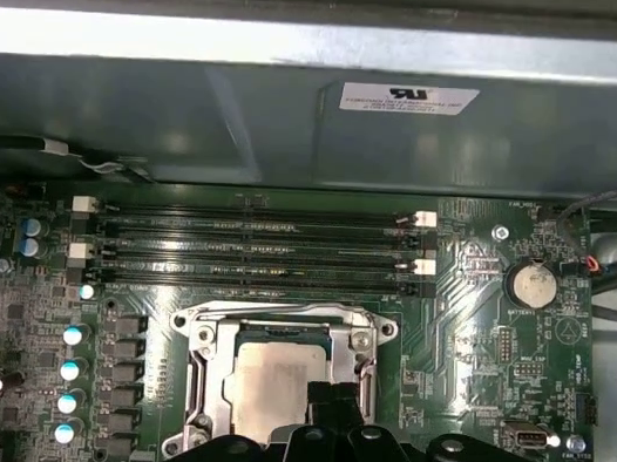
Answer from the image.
Question: Can you see the case wall? True or false?
Answer: True

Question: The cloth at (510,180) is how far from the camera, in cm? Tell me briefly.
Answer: This photo doesn't show any cloth.

